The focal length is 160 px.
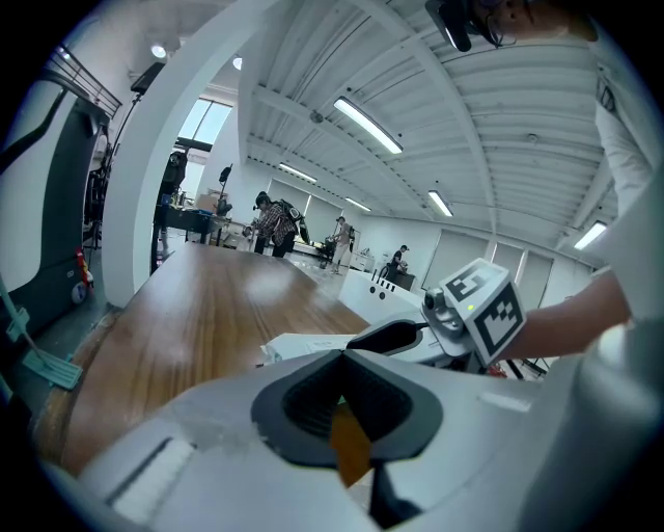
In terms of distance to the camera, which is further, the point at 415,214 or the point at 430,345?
the point at 415,214

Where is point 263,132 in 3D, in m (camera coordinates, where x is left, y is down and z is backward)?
(1.670, -3.133, -2.731)

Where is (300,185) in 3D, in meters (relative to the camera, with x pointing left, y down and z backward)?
(1.244, -2.930, -5.049)

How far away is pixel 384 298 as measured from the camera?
2120 mm

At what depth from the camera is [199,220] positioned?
0.965 meters

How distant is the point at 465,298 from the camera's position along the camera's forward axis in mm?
125

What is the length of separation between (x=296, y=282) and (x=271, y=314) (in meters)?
0.285

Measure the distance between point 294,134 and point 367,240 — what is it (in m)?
3.889

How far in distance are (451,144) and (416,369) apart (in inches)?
114.78

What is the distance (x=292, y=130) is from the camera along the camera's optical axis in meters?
2.532

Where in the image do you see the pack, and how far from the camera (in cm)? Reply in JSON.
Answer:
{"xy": [302, 347], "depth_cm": 21.5}

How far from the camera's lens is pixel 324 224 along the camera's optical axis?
16.932ft

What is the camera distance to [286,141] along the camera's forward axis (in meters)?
2.997

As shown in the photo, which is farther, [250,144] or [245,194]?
[245,194]

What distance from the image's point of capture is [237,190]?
447.5 cm

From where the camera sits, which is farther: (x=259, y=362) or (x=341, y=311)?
(x=341, y=311)

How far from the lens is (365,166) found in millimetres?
3218

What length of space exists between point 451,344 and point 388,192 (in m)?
4.825
